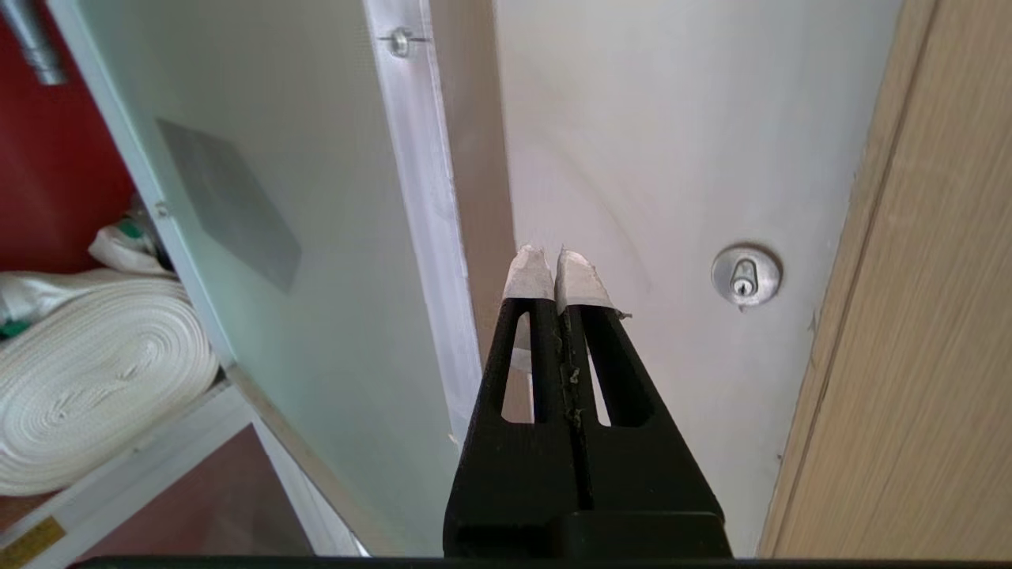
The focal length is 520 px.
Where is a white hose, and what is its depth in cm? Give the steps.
Position in the image: (107, 368)
Endpoints: (44, 318), (126, 444)
Apparent span = sqrt((126 - 44)^2 + (444 - 318)^2) = 150 px
Real span: about 18.7 cm
Distance from the camera = focal length * real span / apparent span = 520 * 18.7 / 150 = 64.8 cm
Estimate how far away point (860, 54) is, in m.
0.207
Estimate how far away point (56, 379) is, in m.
0.580
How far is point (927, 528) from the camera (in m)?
0.187
